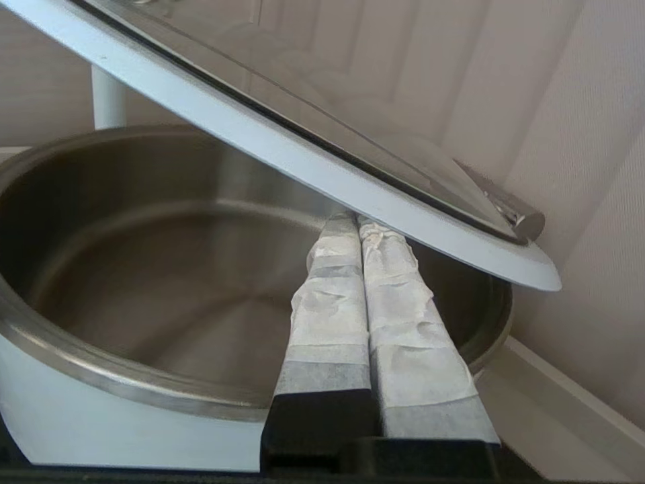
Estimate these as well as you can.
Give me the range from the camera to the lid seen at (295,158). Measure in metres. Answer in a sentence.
The camera is separated from the lid seen at (295,158) by 0.13 metres.
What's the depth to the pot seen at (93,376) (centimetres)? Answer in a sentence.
The distance between the lens and the pot seen at (93,376) is 15 centimetres.
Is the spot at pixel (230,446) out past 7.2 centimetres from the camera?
yes
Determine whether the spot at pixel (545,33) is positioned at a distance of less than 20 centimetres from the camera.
no
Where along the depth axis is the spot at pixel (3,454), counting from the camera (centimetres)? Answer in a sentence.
The estimated depth of the spot at pixel (3,454) from the camera is 22 centimetres.
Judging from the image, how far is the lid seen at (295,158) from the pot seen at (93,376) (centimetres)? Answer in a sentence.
The estimated distance from the pot seen at (93,376) to the lid seen at (295,158) is 10 centimetres.
